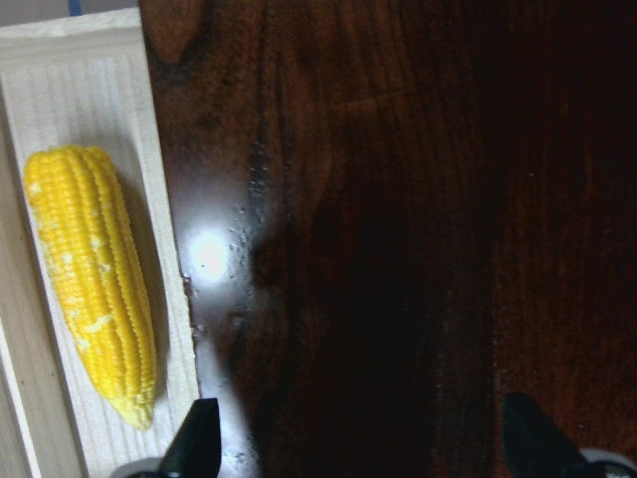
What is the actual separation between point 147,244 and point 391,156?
178 mm

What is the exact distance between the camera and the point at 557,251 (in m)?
0.22

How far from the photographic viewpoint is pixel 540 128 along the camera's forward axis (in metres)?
0.21

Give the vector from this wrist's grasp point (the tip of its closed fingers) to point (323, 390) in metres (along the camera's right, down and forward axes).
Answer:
(-0.011, 0.017, 0.068)

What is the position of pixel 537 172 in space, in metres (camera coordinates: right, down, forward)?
(0.100, -0.031, 0.212)

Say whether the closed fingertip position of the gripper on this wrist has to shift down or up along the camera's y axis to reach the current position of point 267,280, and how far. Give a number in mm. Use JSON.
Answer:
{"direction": "up", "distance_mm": 39}

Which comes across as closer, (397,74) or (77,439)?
(397,74)

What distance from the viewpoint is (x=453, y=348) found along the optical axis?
0.742 feet

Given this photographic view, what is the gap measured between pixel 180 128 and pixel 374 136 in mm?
86

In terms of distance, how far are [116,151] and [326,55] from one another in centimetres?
16.1

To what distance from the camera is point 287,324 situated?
22.1 cm

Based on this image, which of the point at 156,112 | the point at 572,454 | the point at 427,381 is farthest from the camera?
the point at 427,381

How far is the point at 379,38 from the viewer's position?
200mm

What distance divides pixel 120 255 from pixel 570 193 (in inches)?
9.50

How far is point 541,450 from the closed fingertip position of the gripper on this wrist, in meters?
0.06

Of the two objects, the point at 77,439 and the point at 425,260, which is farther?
the point at 77,439

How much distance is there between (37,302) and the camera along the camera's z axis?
0.31m

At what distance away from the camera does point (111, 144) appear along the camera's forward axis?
11.43 inches

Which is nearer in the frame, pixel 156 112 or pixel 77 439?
pixel 156 112

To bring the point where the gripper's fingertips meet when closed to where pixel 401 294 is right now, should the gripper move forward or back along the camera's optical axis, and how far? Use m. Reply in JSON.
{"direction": "forward", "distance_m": 0.060}

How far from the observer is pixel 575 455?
11.0 cm

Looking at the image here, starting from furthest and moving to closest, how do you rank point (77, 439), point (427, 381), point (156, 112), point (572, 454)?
point (77, 439), point (427, 381), point (156, 112), point (572, 454)

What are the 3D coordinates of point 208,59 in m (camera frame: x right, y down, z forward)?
(-0.048, -0.078, 0.199)

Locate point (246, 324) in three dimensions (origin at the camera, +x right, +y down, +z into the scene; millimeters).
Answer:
(-36, 40, 221)

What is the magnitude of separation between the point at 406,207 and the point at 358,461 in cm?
13.2

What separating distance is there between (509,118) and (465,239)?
2.27 inches

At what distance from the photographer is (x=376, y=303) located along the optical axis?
0.22 m
